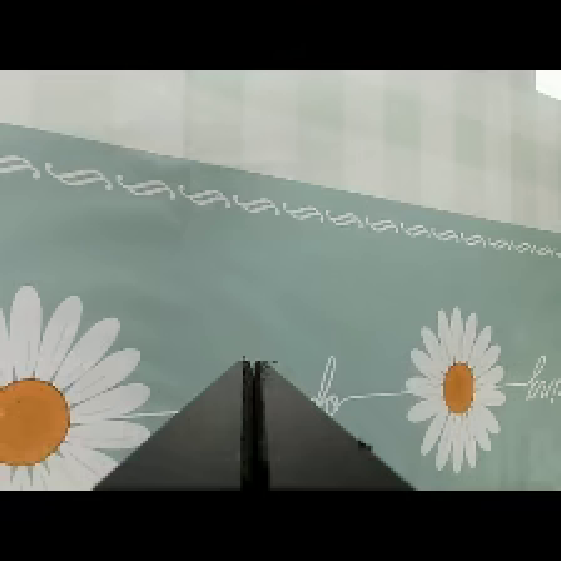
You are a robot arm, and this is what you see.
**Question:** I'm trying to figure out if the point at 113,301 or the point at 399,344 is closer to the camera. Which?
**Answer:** The point at 113,301.

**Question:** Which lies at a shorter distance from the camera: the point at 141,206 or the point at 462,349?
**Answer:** The point at 141,206.

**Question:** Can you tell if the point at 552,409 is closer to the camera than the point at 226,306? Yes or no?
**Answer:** No.

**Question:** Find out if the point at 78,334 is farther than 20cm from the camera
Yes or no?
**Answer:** Yes.

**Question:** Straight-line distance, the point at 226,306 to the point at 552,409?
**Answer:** 34.8cm.

